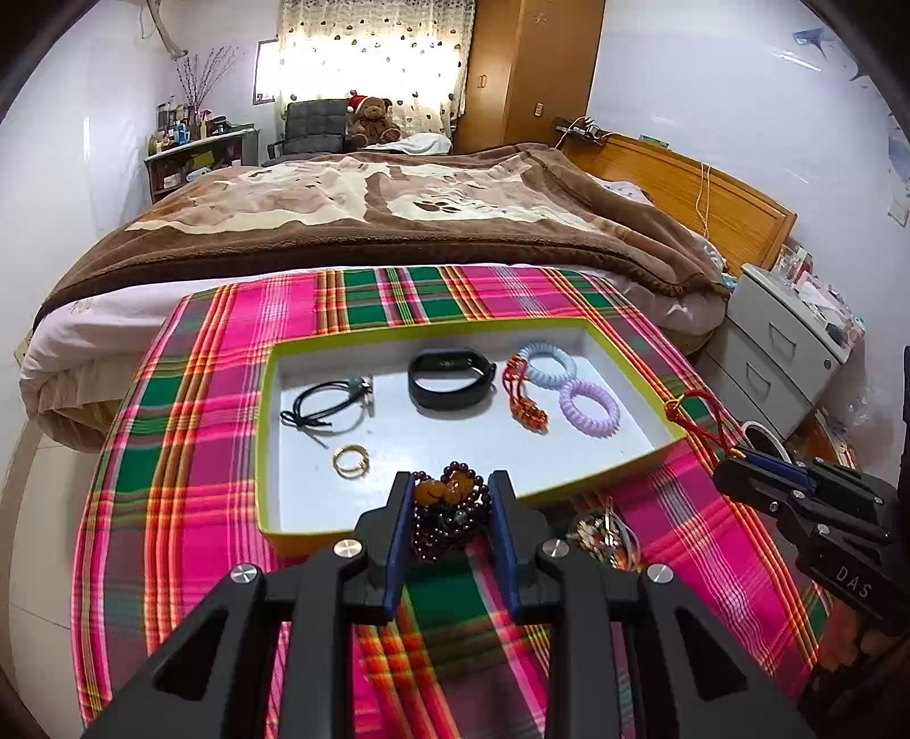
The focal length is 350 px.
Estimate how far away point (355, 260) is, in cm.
49.2
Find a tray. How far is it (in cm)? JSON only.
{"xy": [305, 506], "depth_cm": 18.1}
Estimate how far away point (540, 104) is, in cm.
146.8
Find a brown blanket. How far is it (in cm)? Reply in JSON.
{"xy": [519, 203], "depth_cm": 104.4}
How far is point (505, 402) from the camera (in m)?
0.261
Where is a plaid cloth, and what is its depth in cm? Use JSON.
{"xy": [169, 522], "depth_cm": 15.2}
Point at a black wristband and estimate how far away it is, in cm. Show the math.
Location: (434, 360)
Endpoints: (408, 379), (492, 379)
Size in pixels = 492 − 408 = 84 px
Real size ≈ 6.4 cm
Depth = focal length × real size / size in pixels = 350 × 6.4 / 84 = 26.7 cm
